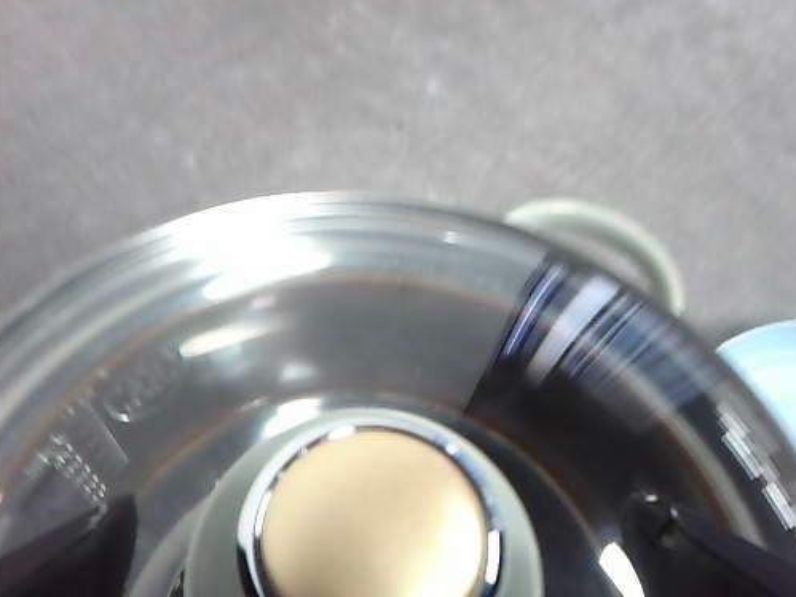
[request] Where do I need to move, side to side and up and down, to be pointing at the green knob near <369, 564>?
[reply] left by 0.2 cm, down by 0.6 cm
